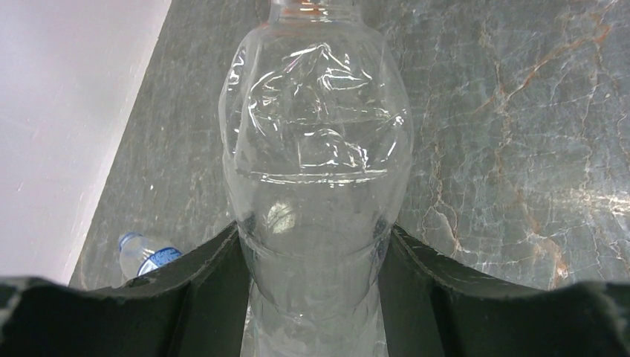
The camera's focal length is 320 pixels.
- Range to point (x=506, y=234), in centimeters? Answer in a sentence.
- The range from the camera to point (x=506, y=234) is 23.5 centimeters.
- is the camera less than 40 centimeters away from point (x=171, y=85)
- No.
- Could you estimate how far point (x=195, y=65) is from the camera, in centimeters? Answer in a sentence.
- Measured from the camera, point (x=195, y=65) is 51.7 centimeters away.
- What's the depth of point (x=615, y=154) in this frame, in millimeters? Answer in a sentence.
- The z-distance from the camera to point (x=615, y=154) is 214 millimeters.
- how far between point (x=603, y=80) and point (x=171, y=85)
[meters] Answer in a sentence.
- Point (x=603, y=80) and point (x=171, y=85) are 0.557 meters apart.
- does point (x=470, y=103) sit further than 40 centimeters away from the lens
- No.
